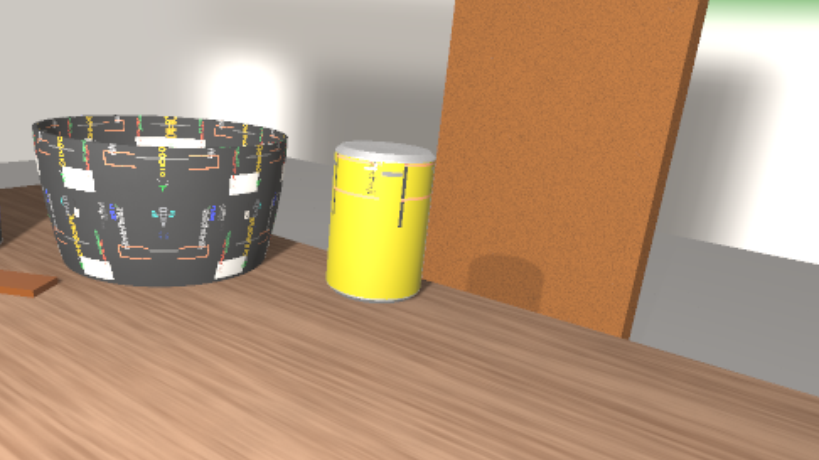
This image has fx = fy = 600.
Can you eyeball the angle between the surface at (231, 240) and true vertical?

10°

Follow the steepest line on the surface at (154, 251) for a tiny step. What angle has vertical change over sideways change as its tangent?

79°

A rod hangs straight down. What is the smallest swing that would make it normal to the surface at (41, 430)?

0°

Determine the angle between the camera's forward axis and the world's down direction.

75°

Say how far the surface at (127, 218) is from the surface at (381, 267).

17.9 cm

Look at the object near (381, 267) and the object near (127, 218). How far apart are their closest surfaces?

4.7 cm

